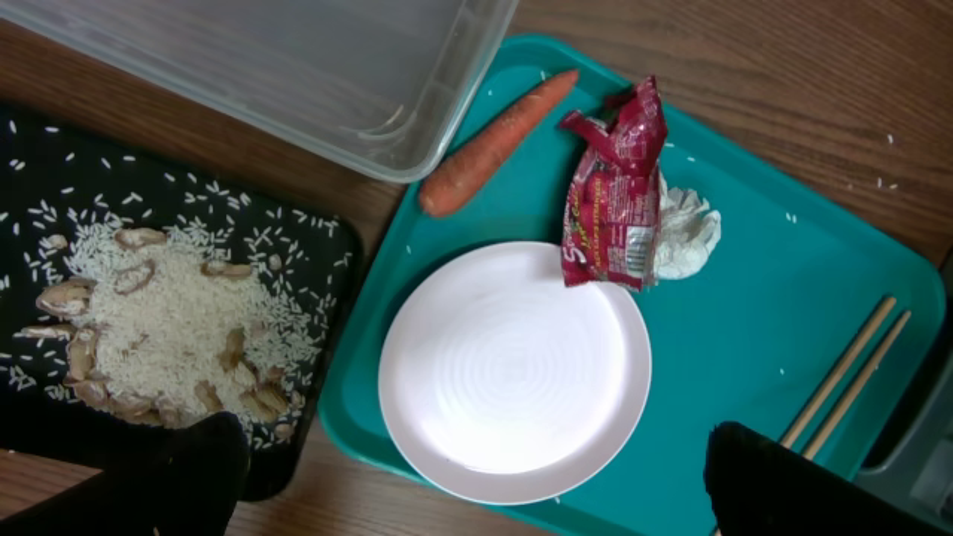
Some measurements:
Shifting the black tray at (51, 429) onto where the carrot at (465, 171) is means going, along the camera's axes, 260mm right, 159mm up and 9mm back.
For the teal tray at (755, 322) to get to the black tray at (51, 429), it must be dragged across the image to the left.
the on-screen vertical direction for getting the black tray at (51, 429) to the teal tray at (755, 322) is up
